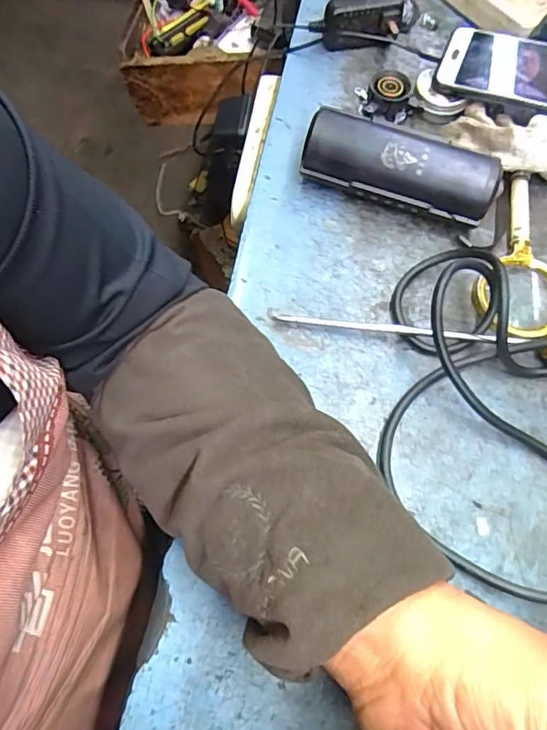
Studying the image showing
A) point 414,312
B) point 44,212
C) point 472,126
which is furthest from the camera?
point 472,126

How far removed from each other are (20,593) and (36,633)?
0.161ft

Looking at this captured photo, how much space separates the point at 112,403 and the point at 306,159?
0.254 meters

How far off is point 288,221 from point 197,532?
27.0 centimetres

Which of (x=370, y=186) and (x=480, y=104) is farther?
(x=480, y=104)

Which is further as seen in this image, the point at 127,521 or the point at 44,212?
the point at 127,521

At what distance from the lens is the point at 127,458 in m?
0.287

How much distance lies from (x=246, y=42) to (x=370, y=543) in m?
0.690

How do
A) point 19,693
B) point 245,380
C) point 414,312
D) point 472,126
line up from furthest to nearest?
point 472,126, point 414,312, point 19,693, point 245,380

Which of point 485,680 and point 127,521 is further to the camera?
point 127,521

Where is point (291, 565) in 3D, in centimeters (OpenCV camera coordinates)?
(0.8, 8.6, 21.9)

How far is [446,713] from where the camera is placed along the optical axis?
0.619ft

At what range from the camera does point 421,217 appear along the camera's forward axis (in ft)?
1.407

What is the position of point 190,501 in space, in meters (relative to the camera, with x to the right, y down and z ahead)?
(-0.040, 0.066, 0.249)

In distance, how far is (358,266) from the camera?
0.410 metres

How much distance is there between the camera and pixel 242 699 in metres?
0.292

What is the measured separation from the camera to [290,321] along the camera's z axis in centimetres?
38.4

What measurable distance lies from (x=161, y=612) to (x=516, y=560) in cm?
22.6

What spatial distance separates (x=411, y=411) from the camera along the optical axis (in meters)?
0.365

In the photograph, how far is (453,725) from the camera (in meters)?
0.188

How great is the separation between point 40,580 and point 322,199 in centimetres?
35.2

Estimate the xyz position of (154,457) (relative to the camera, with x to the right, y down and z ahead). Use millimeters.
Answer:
(-63, 49, 271)

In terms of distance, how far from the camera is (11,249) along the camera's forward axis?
224 mm
